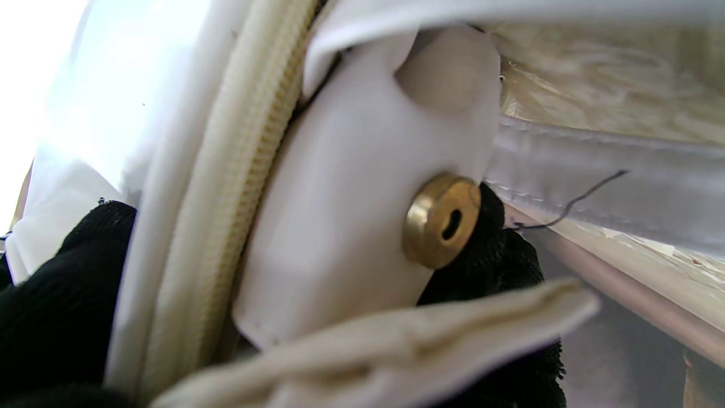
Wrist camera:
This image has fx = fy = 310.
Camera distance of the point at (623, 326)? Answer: 36.0 cm
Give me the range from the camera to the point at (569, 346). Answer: 37.3 cm
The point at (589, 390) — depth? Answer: 35.7 cm
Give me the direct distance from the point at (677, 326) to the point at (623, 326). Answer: 5.0 cm
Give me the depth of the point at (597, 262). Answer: 38.2 cm
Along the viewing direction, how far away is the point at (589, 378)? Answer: 36.0 cm
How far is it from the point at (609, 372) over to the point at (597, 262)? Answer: 12.6 cm
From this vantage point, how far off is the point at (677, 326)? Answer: 34.1 cm
